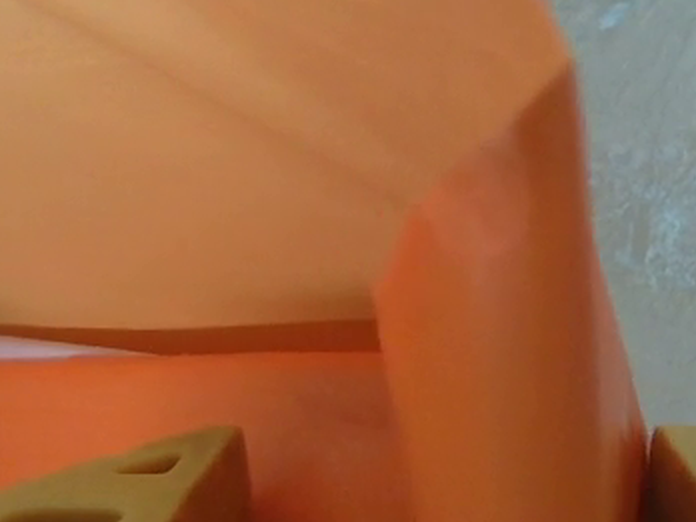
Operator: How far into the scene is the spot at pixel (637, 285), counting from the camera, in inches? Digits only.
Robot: 9.6
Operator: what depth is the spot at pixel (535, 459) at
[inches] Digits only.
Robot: 2.8
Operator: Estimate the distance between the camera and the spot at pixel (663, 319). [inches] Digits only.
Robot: 9.3
